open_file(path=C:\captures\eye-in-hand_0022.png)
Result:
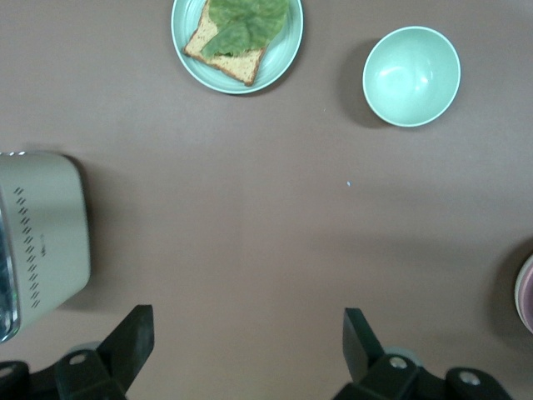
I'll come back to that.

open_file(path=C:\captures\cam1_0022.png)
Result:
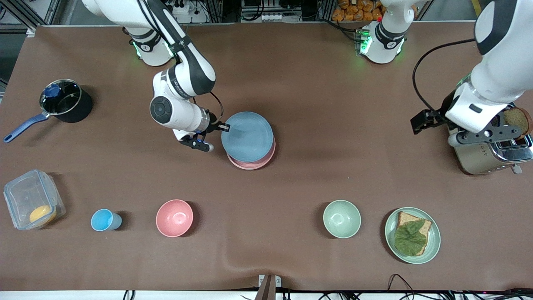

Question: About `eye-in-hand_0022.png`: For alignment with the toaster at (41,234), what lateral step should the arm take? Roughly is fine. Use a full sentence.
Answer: The arm's lateral step to align the jaws with the toaster at (41,234) is 310 millimetres to the left.

